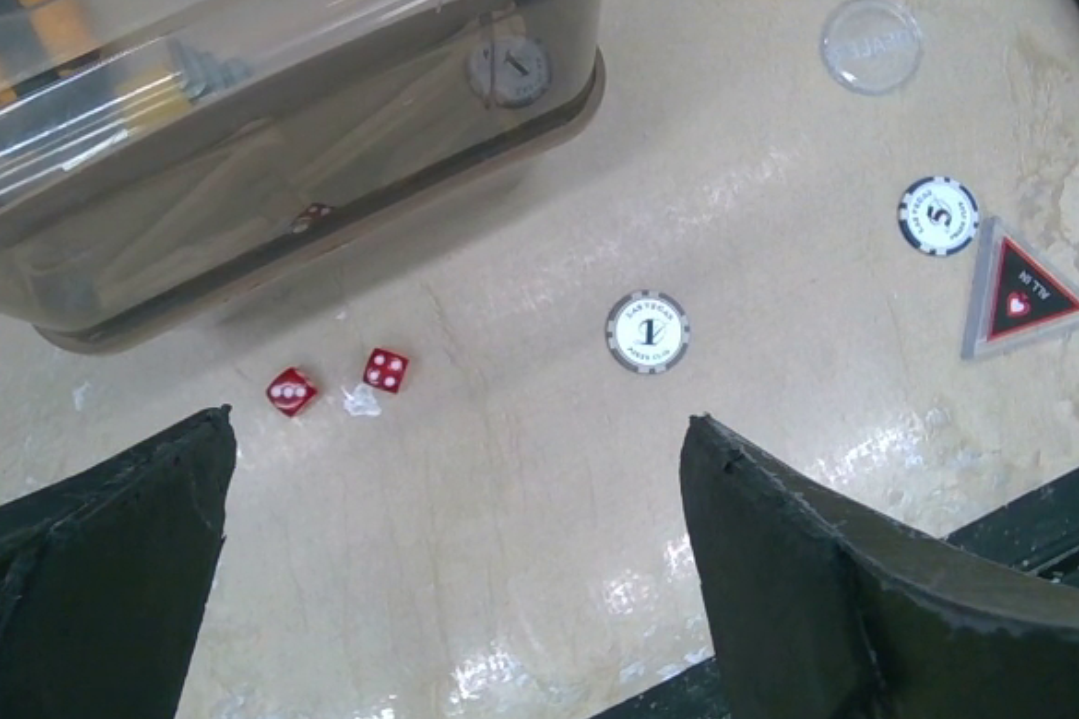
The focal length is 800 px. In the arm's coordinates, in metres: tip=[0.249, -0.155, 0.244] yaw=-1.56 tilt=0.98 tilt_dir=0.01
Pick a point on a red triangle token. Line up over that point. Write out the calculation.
Red triangle token: at (1033, 306)
Where the gripper would land: (477, 416)
Offset right in the picture ≈ 0.271 m
Offset up in the picture ≈ 0.054 m
Picture right, in the arm's axes = (cos(yaw), sin(yaw)) = (cos(-1.56), sin(-1.56)) = (0.011, -1.000)
Picture up, in the arm's axes = (-sin(yaw), cos(yaw)) = (1.000, 0.011)
Move = offset right × picture right + offset up × picture up = 0.271 × (0.011, -1.000) + 0.054 × (1.000, 0.011) = (0.057, -0.270) m
Goal = tip + move = (0.249, -0.155) + (0.057, -0.270) = (0.306, -0.425) m
Distance to move = √(0.057² + (-0.270)²) = 0.276 m
Lined up before moving (within 0.02 m)? 0.276 ≥ 0.02, so no
